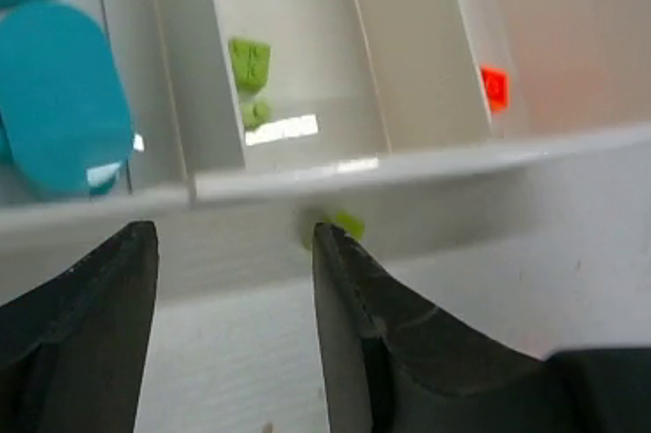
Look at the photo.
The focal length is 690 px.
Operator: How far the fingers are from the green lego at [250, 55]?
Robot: 12.1 cm.
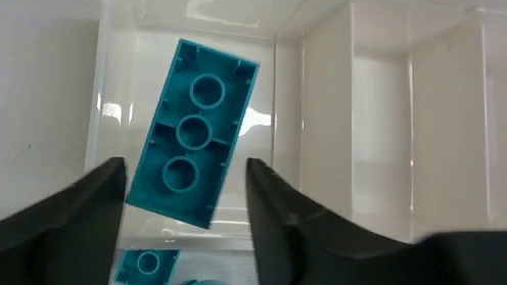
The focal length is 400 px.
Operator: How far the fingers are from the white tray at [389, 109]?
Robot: 20.1 cm.
